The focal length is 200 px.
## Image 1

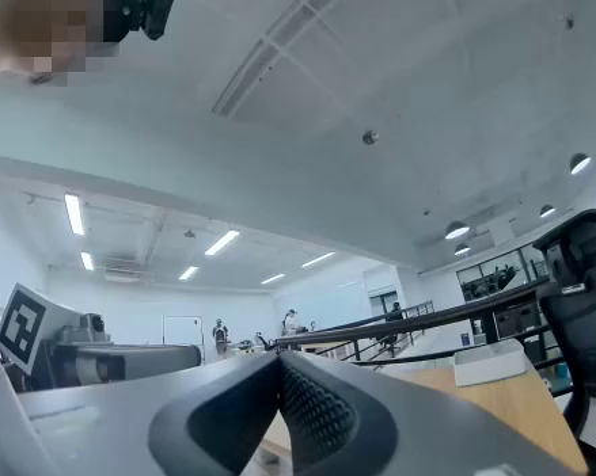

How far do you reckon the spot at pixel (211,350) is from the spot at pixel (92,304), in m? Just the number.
3.75
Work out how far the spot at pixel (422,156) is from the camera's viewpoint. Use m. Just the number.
3.42
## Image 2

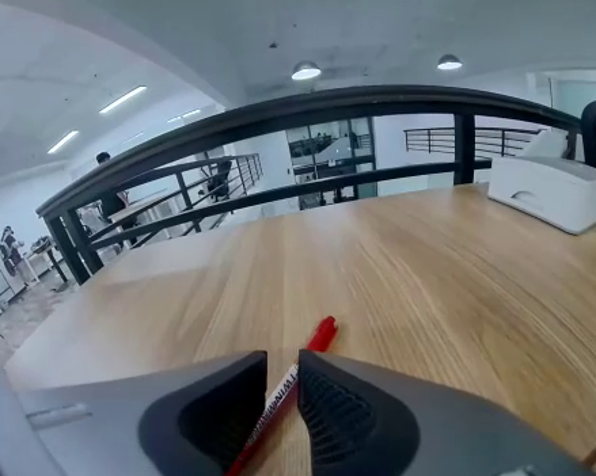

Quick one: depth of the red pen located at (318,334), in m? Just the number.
0.16
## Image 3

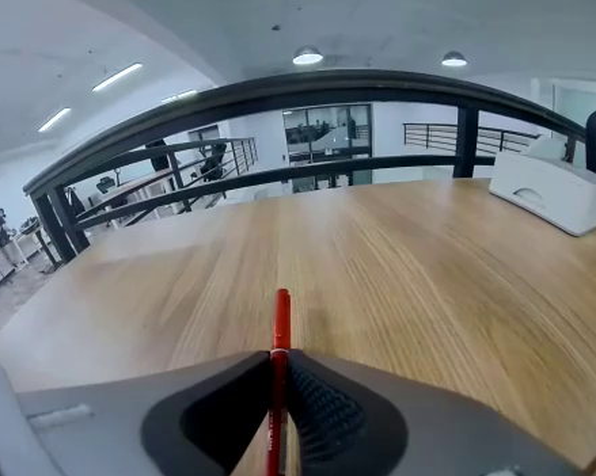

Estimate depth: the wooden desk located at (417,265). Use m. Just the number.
0.20
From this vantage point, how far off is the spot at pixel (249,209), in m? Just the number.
0.42
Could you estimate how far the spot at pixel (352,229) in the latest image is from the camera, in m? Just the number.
0.29
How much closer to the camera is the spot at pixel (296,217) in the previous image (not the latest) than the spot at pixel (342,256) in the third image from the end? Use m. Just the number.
5.62
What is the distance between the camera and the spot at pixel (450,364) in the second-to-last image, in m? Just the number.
0.11
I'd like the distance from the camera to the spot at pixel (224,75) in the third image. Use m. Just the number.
3.21
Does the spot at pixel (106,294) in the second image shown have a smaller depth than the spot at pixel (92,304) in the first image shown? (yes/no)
Yes
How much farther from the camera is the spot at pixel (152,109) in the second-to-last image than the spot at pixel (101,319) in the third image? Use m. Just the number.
3.40
